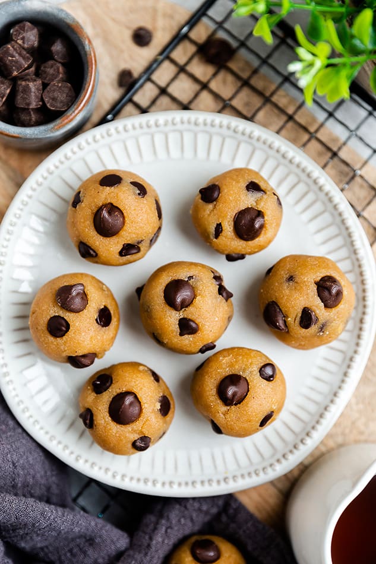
> Give the depth of the cookie dough ball located at [114, 218] relative to the camera.
The distance from the camera to the cookie dough ball located at [114, 218] is 0.339 meters.
> Range to the spot at pixel [149, 197]?
The spot at pixel [149, 197] lies at roughly 0.350 meters from the camera.
> How far is the cookie dough ball located at [114, 218] away from the spot at pixel [201, 253]?
distance from the cookie dough ball located at [114, 218] to the spot at pixel [201, 253] is roughly 0.050 meters
> Q: distance between the spot at pixel [176, 53] and the spot at pixel [125, 206]?
From the spot at pixel [176, 53] to the spot at pixel [125, 206] it is 0.078 meters.
